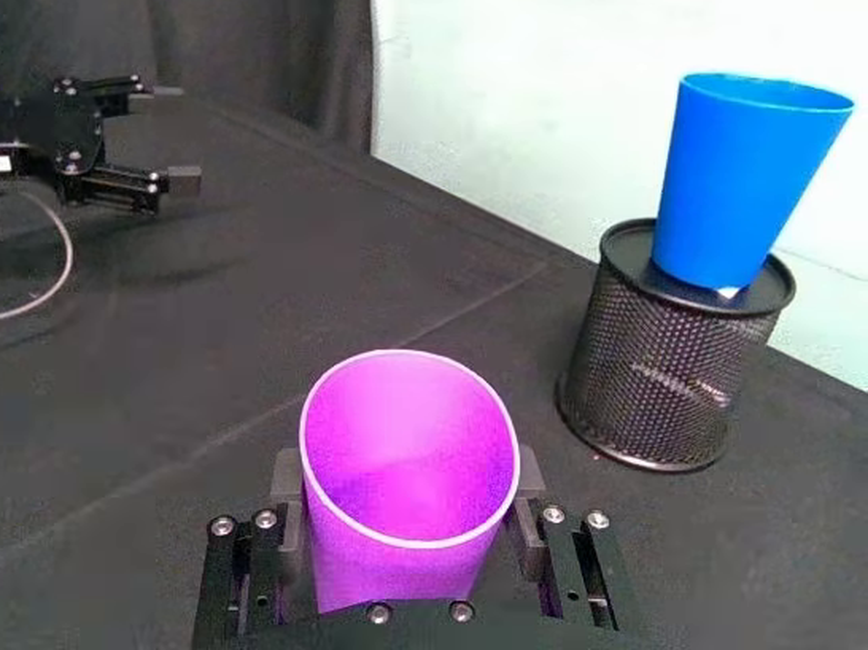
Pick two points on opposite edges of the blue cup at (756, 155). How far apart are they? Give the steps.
Real size ≈ 9.4 cm
Opposite edges: (734, 287), (769, 79)
Size in the image = √((769 - 734)² + (287 - 79)²) = 211 px
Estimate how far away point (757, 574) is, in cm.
26.0
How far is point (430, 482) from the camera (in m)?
0.177
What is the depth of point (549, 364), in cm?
37.5
